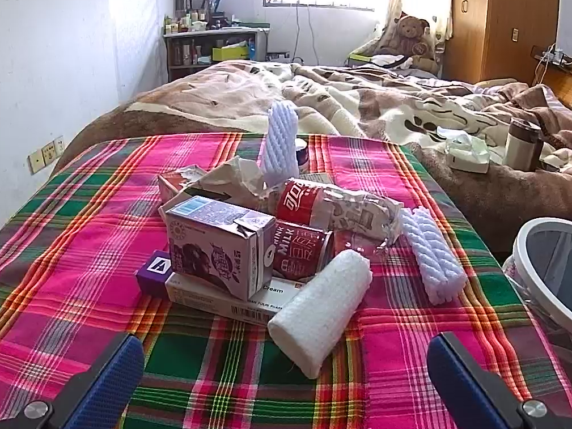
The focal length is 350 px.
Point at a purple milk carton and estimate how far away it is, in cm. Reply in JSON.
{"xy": [220, 254], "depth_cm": 22.2}
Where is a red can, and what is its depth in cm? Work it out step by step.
Pixel: (300, 251)
Edges: (296, 280), (306, 227)
Size in the image = √((306 - 296)² + (280 - 227)²) = 54 px
Actual size ≈ 4.1 cm
Depth = focal length × actual size / size in the image = 350 × 4.1 / 54 = 26.6 cm
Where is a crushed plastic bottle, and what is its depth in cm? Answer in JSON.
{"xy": [337, 206], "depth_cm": 30.0}
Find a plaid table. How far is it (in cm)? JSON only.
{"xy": [234, 404], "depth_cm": 18.8}
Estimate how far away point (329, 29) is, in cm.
238.8
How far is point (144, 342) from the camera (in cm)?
22.5
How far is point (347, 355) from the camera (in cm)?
22.2
